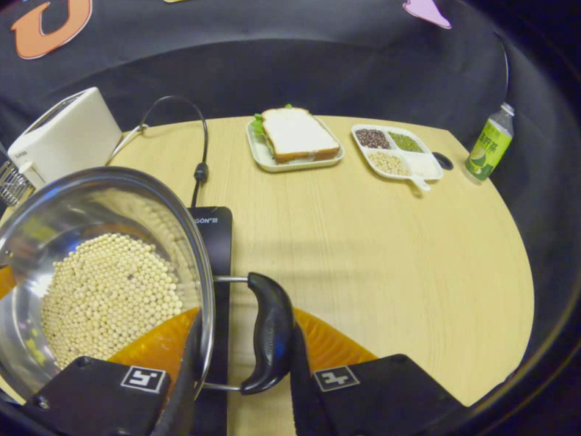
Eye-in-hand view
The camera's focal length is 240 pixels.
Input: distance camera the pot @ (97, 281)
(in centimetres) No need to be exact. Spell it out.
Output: Seventeen centimetres
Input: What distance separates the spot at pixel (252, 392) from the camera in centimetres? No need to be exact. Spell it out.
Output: Eight centimetres
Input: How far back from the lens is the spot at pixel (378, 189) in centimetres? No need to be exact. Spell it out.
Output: Thirty-six centimetres
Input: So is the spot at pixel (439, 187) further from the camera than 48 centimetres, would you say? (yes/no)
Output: No
